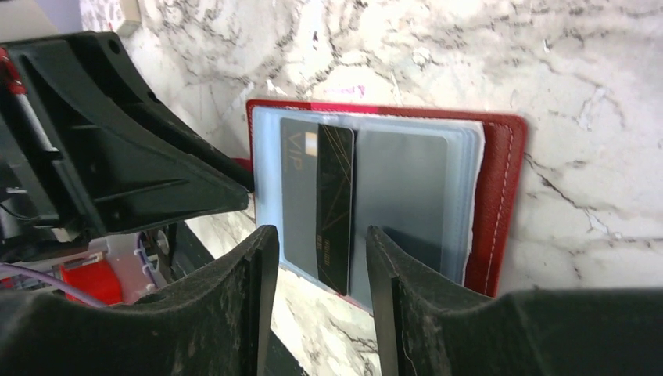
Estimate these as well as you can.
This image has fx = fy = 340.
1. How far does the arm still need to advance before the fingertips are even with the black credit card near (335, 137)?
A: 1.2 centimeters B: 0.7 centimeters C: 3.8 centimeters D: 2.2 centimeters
C: 3.8 centimeters
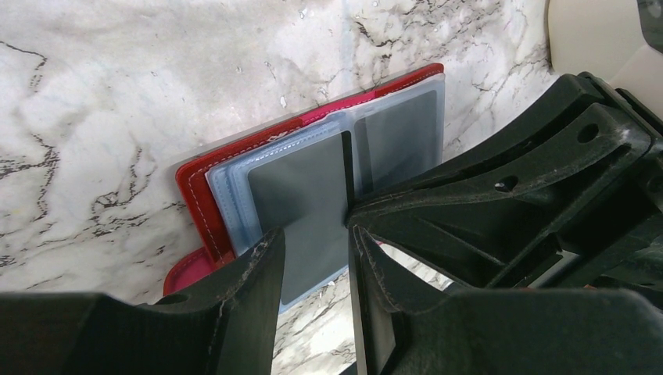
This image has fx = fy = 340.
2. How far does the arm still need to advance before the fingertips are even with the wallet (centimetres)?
2.0 centimeters
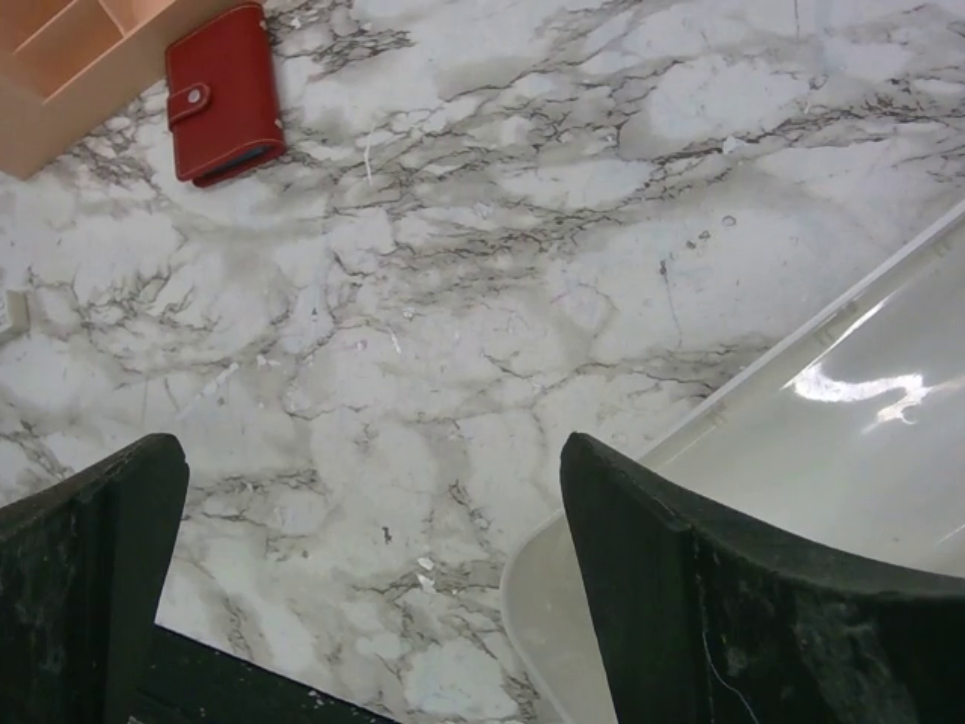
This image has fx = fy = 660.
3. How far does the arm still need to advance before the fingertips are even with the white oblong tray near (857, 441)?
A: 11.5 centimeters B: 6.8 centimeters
B: 6.8 centimeters
